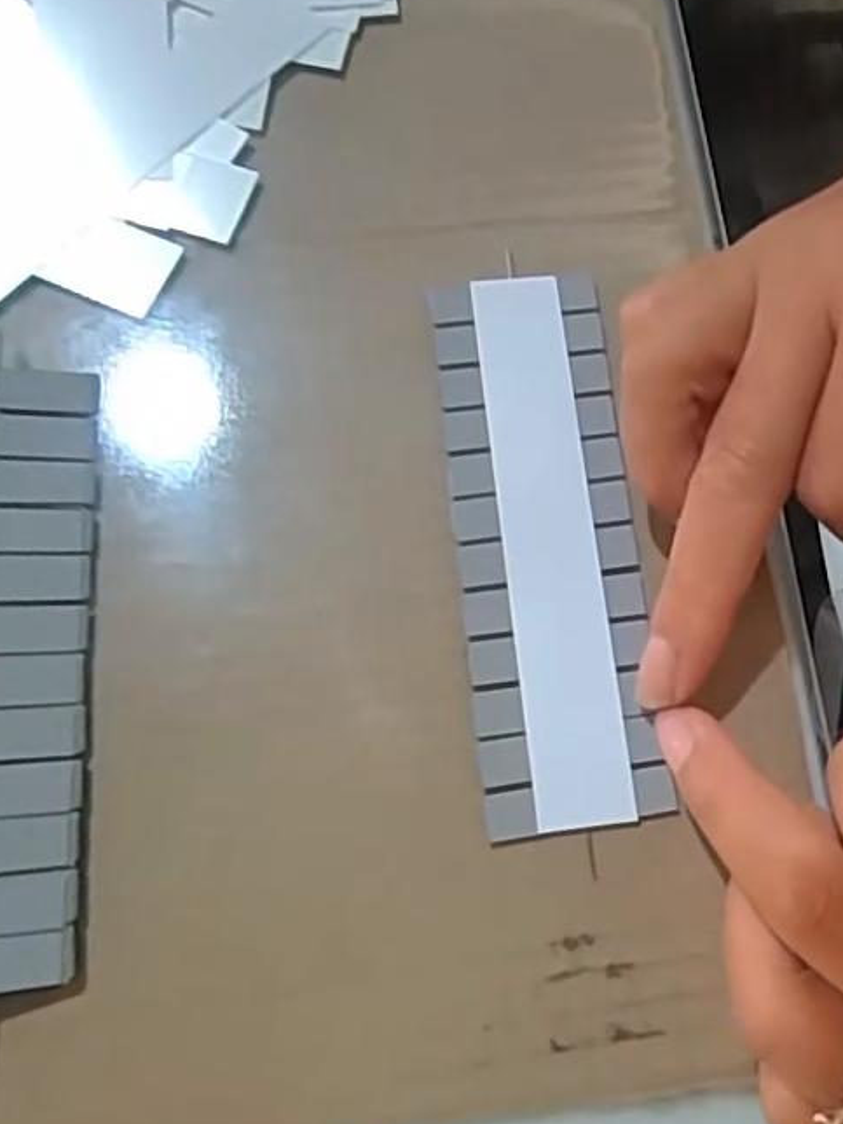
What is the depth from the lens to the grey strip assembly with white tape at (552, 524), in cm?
21.7
